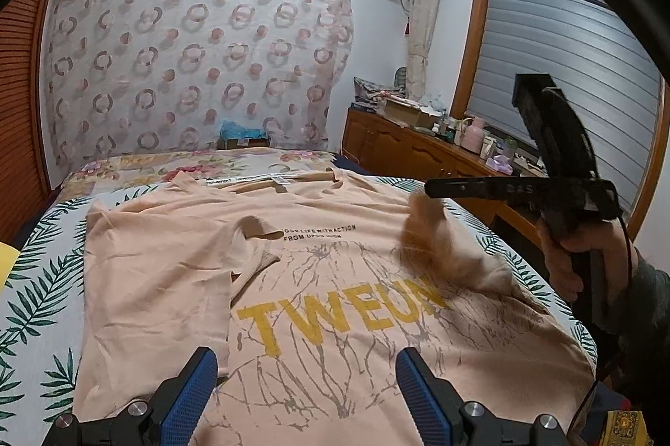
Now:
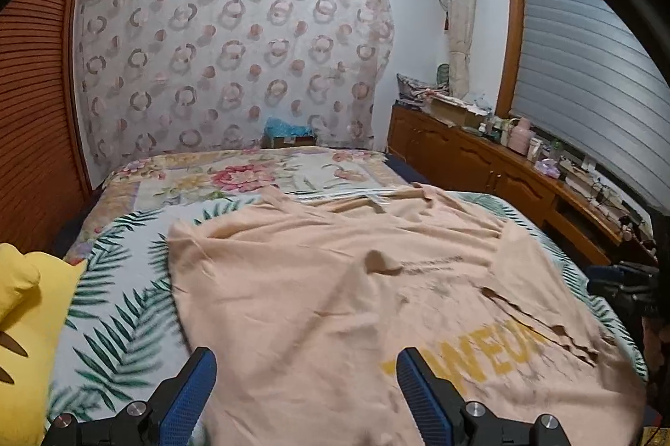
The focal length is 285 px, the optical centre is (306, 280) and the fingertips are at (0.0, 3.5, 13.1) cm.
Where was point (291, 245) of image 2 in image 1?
[184, 216]
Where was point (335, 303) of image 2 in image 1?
[205, 259]
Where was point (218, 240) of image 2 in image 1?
[122, 213]
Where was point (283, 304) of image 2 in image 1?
[161, 259]
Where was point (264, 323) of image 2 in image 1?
[141, 272]
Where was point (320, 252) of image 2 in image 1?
[207, 221]
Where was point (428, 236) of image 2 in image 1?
[325, 210]
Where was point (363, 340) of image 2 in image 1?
[219, 287]
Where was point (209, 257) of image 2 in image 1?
[114, 226]
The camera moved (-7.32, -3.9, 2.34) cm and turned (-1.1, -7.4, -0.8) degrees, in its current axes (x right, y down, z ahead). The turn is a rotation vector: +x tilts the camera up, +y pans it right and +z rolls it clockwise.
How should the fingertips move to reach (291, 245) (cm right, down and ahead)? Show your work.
In image 1: (184, 216)
Lens distortion: too large to triangulate
Estimated depth ≈ 24.6 cm
Right of the camera = (x - centre x) · depth / focal length = (291 - 306) · 24.6 / 285 = -1.3 cm
Down from the camera = (y - centre y) · depth / focal length = (245 - 280) · 24.6 / 285 = -3.0 cm
Offset = (right, down, depth) - fingertips = (-1.3, -3.0, 24.6) - (0.0, 3.5, 13.1) = (-1.3, -6.5, 11.5) cm
Between the fingers? no
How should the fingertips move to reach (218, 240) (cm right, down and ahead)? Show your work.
In image 1: (122, 213)
Lens distortion: too large to triangulate
Estimated depth ≈ 22.3 cm
Right of the camera ≈ -7.2 cm
Down from the camera ≈ -3.2 cm
Offset = (right, down, depth) - fingertips = (-7.2, -3.2, 22.3) - (0.0, 3.5, 13.1) = (-7.2, -6.7, 9.2) cm
Between the fingers? no
